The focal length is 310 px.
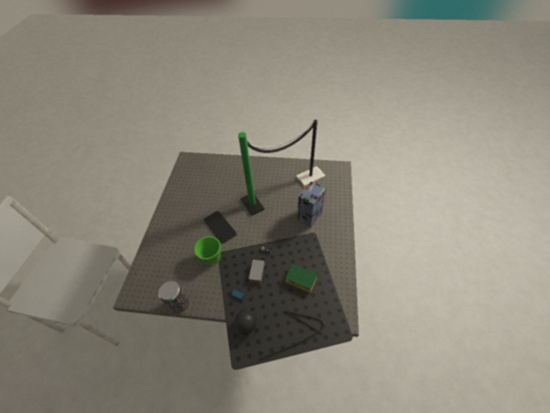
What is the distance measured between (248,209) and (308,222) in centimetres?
25.0

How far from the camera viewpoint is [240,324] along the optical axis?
3.091 ft

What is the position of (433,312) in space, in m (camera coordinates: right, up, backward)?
(0.986, -0.660, -1.918)

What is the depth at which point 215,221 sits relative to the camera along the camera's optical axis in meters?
1.25

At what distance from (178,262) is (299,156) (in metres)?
1.86

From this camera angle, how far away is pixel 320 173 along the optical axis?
137.5 centimetres

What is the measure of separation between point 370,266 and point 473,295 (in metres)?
0.65

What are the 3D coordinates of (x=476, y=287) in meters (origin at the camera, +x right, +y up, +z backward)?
(1.310, -0.528, -2.004)

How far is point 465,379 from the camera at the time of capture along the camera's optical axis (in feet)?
5.56

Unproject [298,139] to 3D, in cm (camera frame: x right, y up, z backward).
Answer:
(8.8, 24.9, -115.4)

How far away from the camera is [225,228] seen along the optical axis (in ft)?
4.01

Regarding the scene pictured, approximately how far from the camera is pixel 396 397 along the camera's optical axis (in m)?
1.66

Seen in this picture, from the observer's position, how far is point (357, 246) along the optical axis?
2.21m

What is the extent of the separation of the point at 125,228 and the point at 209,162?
4.264ft

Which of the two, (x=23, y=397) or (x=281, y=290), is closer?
(x=281, y=290)

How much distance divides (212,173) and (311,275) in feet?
2.20

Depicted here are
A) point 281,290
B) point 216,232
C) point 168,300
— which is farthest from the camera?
point 216,232

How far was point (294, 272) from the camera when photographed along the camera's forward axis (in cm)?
107.4

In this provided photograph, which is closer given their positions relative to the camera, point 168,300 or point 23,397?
point 168,300

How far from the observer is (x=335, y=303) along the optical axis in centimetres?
103.7

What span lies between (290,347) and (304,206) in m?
0.48

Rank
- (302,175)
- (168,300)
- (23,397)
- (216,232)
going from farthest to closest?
(23,397) → (302,175) → (216,232) → (168,300)
